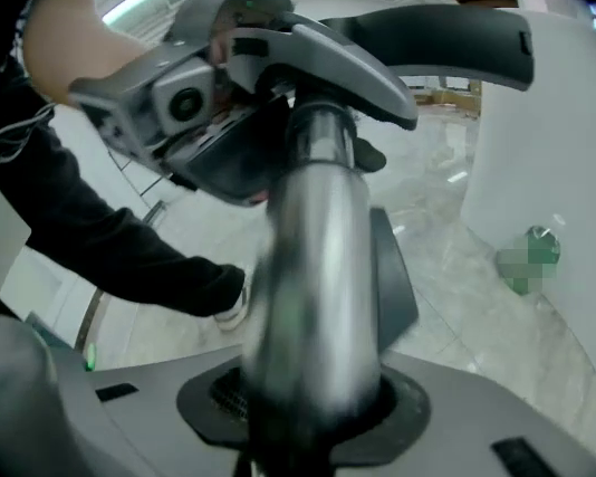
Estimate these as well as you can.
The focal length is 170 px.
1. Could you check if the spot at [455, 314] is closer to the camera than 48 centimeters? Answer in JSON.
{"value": true}
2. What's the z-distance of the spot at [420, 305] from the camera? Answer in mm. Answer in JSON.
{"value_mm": 307}
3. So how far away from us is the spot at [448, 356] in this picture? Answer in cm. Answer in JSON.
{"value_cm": 21.0}
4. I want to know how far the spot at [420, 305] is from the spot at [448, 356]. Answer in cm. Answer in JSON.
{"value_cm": 12.6}
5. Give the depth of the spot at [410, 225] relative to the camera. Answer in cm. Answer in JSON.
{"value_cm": 48.0}
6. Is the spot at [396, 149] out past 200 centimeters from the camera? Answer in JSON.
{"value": false}
